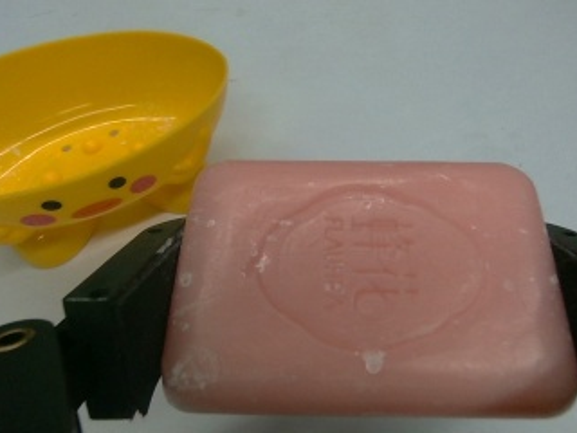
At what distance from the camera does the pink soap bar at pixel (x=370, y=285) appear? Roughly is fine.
0.07 m
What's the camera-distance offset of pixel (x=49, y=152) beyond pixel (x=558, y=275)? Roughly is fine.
0.10 m
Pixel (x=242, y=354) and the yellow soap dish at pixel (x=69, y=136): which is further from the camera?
the yellow soap dish at pixel (x=69, y=136)
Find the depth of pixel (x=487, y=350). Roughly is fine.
0.06 m
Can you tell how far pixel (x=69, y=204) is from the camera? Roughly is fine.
0.14 m
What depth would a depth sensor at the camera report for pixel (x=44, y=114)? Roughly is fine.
0.17 m
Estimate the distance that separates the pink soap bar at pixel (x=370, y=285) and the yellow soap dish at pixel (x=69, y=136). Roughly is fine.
0.16 m
